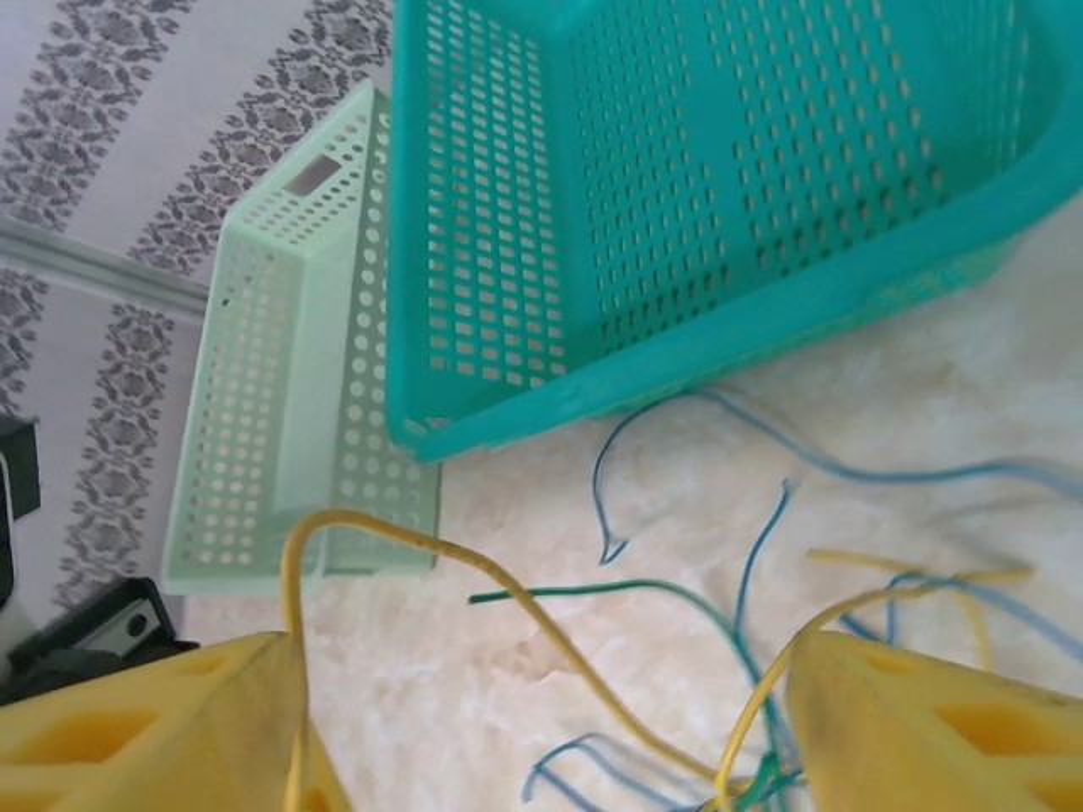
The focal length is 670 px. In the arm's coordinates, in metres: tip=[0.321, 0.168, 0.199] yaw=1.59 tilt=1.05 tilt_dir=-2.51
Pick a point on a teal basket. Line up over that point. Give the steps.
Teal basket: at (652, 195)
Where the gripper would land: (942, 651)
Gap right in the picture ≈ -0.093 m
Gap up in the picture ≈ 0.226 m
Picture right, in the arm's axes = (cos(yaw), sin(yaw)) = (cos(1.59), sin(1.59)) = (-0.019, 1.000)
Picture up, in the arm's axes = (-sin(yaw), cos(yaw)) = (-1.000, -0.019)
Move = gap right × picture right + gap up × picture up = -0.093 × (-0.019, 1.000) + 0.226 × (-1.000, -0.019) = (-0.224, -0.097) m
Goal = tip + move = (0.321, 0.168) + (-0.224, -0.097) = (0.097, 0.071) m
Distance to move = √((-0.224)² + (-0.097)²) = 0.244 m
Lined up before moving (within 0.02 m)? 0.244 ≥ 0.02, so no
